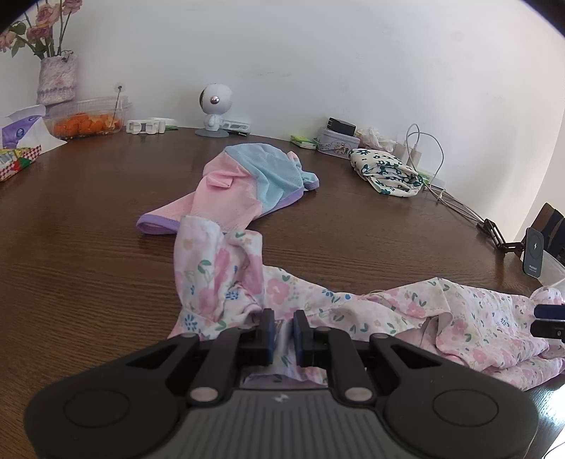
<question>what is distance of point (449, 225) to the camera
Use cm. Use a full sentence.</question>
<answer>The depth of point (449, 225) is 44.8 centimeters.</answer>
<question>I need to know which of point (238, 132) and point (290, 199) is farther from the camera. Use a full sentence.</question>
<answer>Of the two, point (238, 132) and point (290, 199), the farther is point (238, 132).</answer>
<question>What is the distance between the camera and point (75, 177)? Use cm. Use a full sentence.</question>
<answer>Looking through the camera, point (75, 177) is about 28.6 centimeters away.</answer>
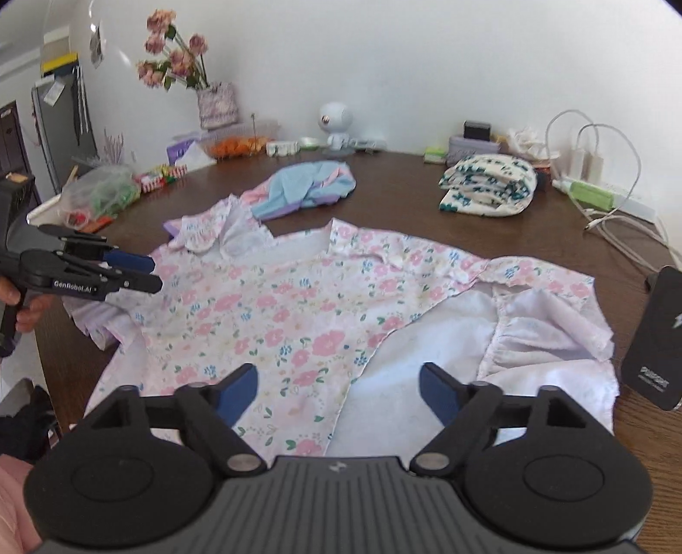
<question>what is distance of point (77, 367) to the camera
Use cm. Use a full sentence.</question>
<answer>The depth of point (77, 367) is 23.2 centimeters.</answer>
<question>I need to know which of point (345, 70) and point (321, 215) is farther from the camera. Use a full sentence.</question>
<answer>Of the two, point (345, 70) and point (321, 215), the farther is point (345, 70).</answer>
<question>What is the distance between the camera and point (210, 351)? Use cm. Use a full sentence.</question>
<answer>Looking through the camera, point (210, 351) is about 24.3 centimeters away.</answer>
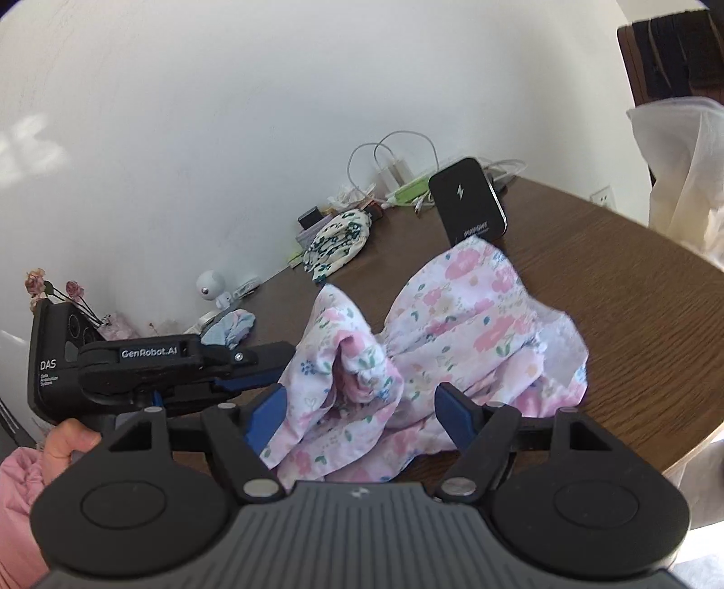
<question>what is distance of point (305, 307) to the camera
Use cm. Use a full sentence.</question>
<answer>The depth of point (305, 307) is 53.0 centimeters.</answer>
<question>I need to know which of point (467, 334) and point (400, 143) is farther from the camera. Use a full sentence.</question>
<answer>Of the two, point (467, 334) and point (400, 143), the farther is point (400, 143).</answer>
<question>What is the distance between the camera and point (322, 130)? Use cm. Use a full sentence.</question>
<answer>Looking through the camera, point (322, 130) is about 74.3 centimeters away.</answer>
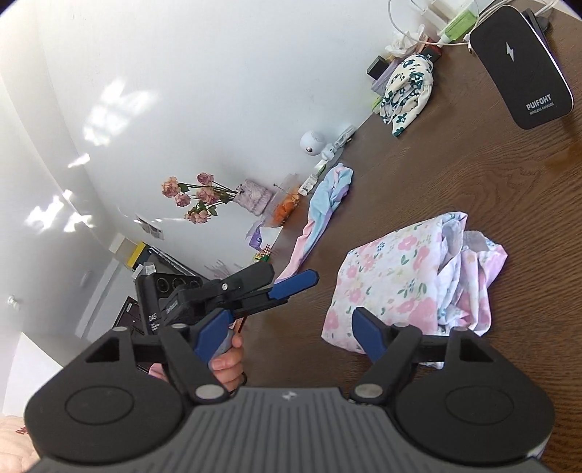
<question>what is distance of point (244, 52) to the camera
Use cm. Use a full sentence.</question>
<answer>The depth of point (244, 52) is 68.5 centimeters.</answer>
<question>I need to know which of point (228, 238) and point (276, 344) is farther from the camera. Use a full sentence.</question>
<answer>Of the two, point (228, 238) and point (276, 344), the farther is point (228, 238).</answer>
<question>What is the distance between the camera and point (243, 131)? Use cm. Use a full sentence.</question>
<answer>Looking through the camera, point (243, 131) is about 100.9 centimeters away.</answer>
